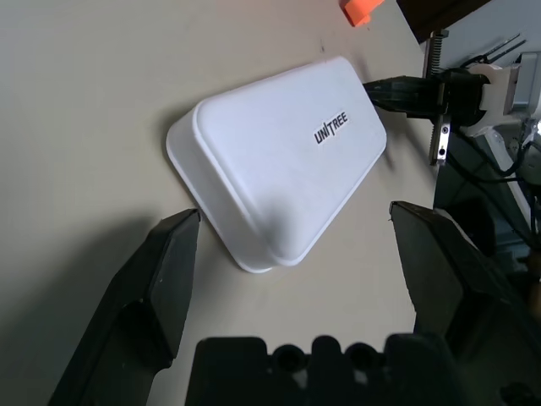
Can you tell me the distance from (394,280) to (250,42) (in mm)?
208

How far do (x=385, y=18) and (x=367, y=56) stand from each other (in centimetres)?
18.2

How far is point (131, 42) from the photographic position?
0.151 metres

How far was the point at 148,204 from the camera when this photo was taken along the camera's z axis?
13.4cm

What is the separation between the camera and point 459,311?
76mm

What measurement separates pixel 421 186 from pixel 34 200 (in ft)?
1.238

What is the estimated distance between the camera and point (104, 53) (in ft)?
0.457

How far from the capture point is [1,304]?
9.4cm

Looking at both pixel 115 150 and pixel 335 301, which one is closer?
pixel 115 150

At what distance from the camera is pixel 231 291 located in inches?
5.94

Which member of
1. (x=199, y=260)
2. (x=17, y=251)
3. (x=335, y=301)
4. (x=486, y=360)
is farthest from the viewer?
(x=335, y=301)

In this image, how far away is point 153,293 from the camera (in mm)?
78

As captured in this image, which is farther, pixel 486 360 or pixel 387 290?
pixel 387 290

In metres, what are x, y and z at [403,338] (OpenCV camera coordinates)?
(0.026, 0.026, 0.064)

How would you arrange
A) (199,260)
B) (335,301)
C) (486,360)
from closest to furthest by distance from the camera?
1. (486,360)
2. (199,260)
3. (335,301)

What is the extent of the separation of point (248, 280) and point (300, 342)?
45 millimetres

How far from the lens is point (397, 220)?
117mm

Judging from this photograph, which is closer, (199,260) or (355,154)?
(199,260)

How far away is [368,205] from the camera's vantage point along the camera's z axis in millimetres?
275

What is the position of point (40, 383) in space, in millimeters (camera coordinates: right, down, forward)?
(-68, 52, 97)

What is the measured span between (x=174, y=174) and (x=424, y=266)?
10.7cm

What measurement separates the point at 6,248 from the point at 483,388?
0.130 meters

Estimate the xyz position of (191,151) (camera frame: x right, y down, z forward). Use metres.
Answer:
(-0.035, -0.023, 0.145)
